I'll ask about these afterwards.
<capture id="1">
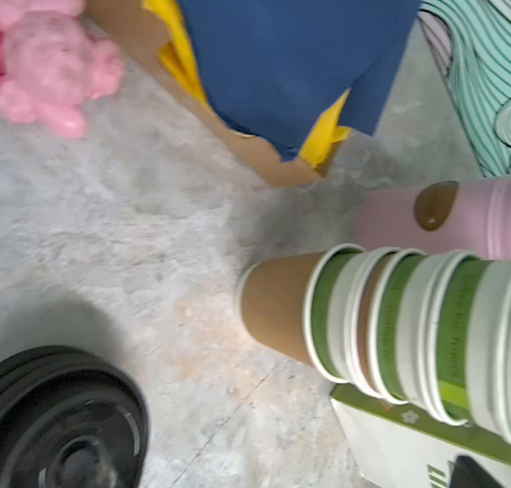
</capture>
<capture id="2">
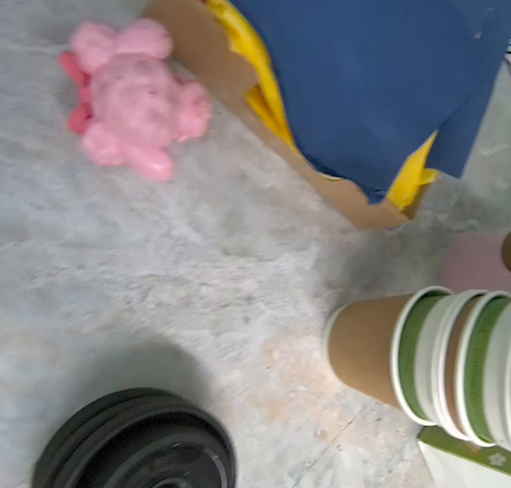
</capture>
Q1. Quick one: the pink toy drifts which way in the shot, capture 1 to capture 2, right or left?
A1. right

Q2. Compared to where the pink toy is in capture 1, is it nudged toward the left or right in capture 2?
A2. right

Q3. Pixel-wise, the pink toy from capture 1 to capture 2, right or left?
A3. right

